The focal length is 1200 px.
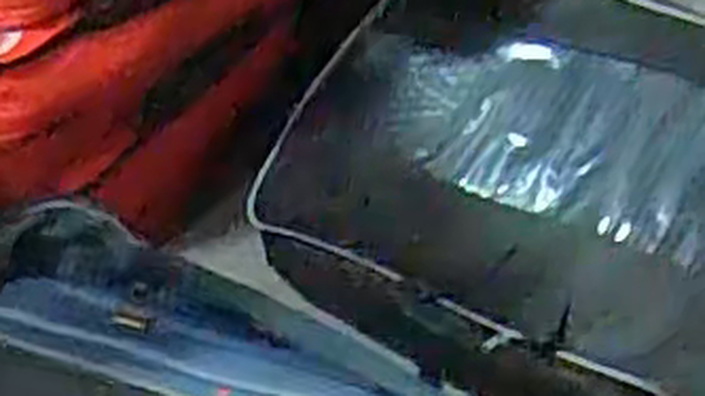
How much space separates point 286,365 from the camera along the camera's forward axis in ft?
3.10

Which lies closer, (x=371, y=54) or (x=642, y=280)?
(x=642, y=280)

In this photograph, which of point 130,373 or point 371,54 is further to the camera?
point 371,54

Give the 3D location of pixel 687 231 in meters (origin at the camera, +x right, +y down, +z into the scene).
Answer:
(0.381, 0.039, 1.338)

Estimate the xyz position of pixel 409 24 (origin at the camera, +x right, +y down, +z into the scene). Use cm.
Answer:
(7.3, -22.2, 152.8)

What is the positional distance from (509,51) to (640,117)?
198 mm

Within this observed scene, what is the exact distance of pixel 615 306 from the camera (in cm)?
129.4

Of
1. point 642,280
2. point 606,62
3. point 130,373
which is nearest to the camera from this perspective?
point 130,373

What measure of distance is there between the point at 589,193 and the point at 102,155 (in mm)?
554

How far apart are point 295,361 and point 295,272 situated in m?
0.48

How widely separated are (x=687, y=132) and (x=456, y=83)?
0.30 metres

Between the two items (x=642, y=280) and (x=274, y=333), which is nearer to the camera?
(x=274, y=333)

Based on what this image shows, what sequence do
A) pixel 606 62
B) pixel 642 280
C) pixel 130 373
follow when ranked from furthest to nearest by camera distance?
pixel 606 62
pixel 642 280
pixel 130 373

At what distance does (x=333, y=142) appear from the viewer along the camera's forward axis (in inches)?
57.48

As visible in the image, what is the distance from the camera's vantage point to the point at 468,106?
4.884 ft

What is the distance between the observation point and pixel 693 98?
1430 millimetres

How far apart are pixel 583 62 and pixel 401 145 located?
0.25m

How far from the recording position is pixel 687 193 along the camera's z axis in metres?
1.35

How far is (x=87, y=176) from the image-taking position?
1339 millimetres

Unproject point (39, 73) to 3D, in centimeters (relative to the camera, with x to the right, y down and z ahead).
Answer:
(-31.1, -12.5, 121.8)

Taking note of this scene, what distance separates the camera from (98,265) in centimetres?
104.3

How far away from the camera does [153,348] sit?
0.98 meters

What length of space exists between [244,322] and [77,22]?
394 mm
